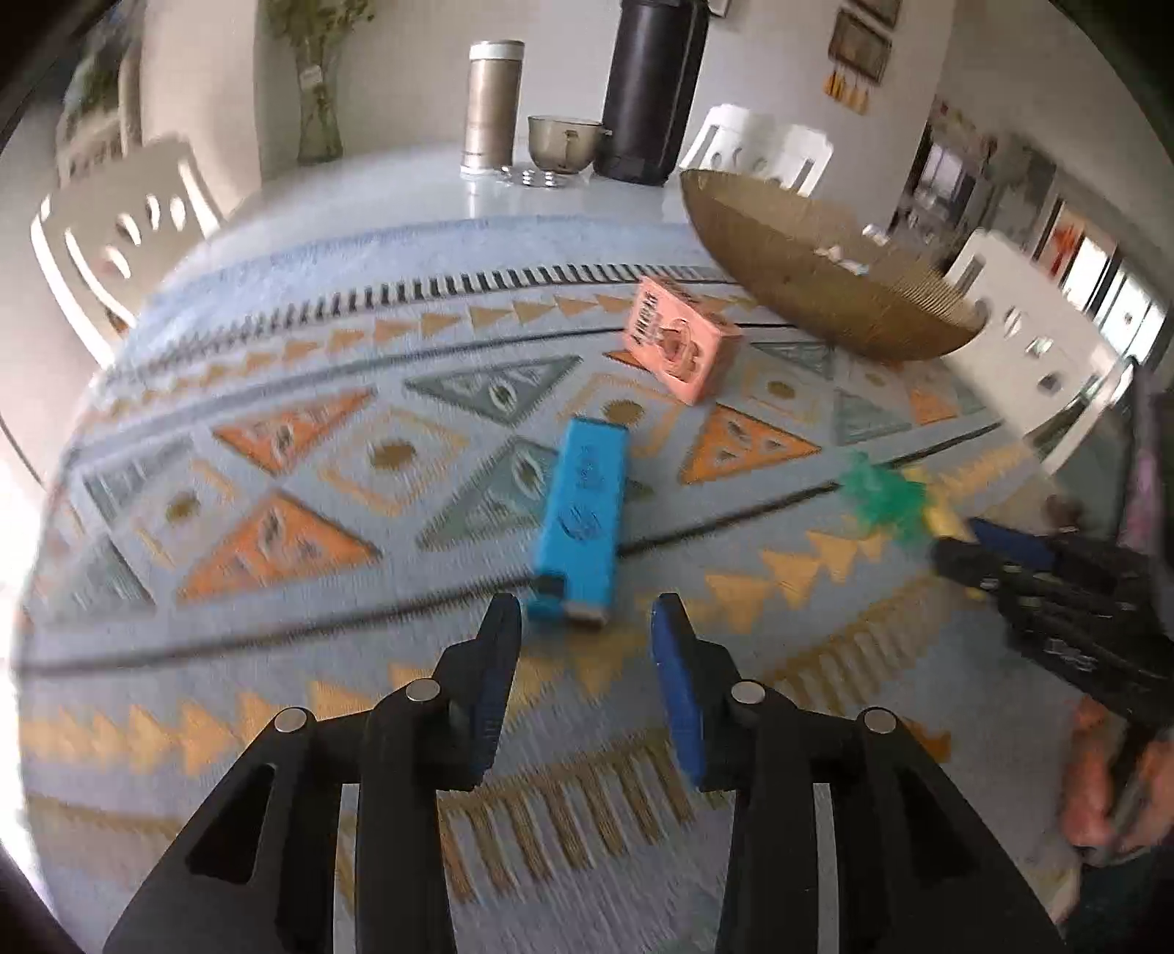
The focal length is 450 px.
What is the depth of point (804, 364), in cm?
25.0
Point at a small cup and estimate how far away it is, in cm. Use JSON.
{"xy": [565, 141], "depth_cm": 45.0}
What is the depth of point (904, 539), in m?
0.170
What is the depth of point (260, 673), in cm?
10.3
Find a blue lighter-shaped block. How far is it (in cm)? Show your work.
Position in the image: (582, 523)
Opposite edges: (544, 515), (619, 526)
Apparent span = √((619 − 544)² + (526 − 515)²) = 76 px
True span ≈ 2.4 cm
Distance = focal length × true span / apparent span = 450 × 2.4 / 76 = 14.2 cm
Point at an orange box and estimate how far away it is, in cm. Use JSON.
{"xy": [682, 346], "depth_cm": 19.4}
